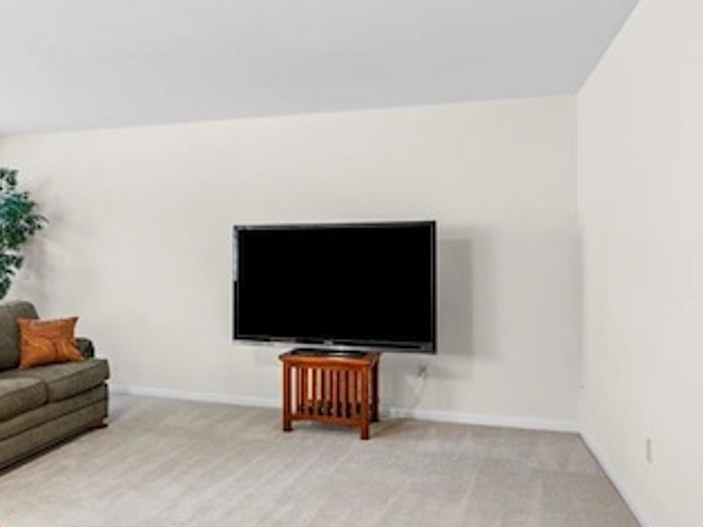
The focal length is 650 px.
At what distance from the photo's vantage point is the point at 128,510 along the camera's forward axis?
10.0 feet

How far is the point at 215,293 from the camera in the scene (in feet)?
18.1

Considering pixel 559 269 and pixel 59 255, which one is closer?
pixel 559 269

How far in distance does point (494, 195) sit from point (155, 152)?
290 cm

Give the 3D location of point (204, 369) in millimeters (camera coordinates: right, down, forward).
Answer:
(-1295, 915, 5535)

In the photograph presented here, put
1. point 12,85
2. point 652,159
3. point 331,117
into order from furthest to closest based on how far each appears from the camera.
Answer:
point 331,117
point 12,85
point 652,159

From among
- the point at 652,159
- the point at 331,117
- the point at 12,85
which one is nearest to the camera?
the point at 652,159

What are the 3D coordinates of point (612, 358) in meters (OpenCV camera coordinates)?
(1.40, 0.52, 3.82)

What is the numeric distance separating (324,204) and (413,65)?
1.53m

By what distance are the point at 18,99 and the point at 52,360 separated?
196 cm

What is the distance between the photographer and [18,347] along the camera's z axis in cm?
434

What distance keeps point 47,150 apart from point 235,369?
276 cm

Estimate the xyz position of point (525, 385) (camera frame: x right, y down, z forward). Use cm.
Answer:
(122, 87, 494)

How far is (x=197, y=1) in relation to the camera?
2.99 m

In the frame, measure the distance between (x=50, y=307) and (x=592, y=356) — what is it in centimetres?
468

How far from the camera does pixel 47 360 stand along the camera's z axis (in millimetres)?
4311

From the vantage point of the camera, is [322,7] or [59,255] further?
[59,255]

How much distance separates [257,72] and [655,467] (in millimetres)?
3066

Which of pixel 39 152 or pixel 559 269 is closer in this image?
pixel 559 269

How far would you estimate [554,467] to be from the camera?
4.03 metres

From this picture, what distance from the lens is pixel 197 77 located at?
13.8 feet

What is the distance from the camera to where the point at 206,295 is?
18.2 ft

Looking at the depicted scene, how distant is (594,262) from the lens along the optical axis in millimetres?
4281
